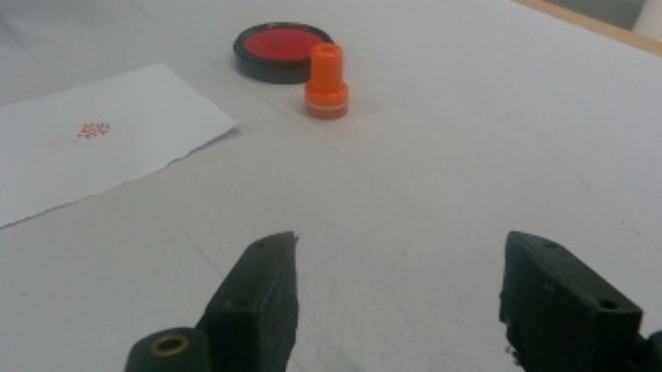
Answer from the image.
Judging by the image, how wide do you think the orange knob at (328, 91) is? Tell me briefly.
The orange knob at (328, 91) is roughly 1.9 cm across.
